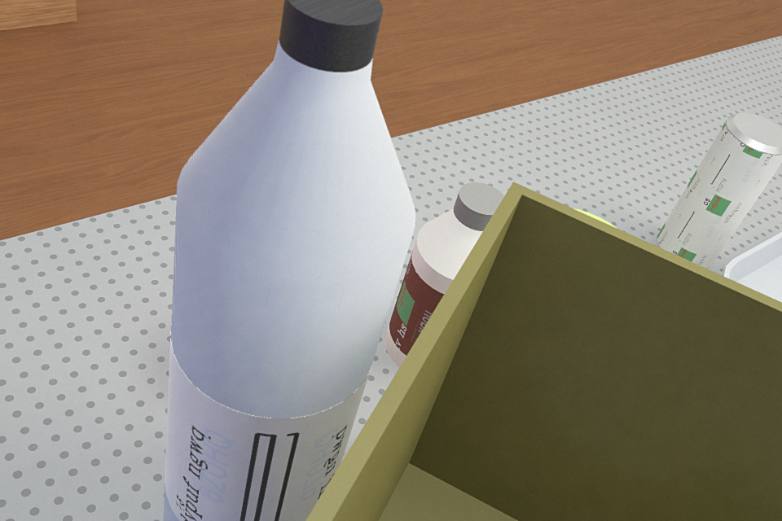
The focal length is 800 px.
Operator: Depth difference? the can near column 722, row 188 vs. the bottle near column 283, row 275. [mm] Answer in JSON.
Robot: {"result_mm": 378}
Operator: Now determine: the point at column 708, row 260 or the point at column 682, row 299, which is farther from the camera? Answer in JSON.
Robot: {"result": "point at column 708, row 260"}
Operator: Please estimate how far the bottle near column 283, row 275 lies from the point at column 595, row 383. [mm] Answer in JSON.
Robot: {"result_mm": 196}
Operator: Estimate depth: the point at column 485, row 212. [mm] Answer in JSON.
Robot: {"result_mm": 467}
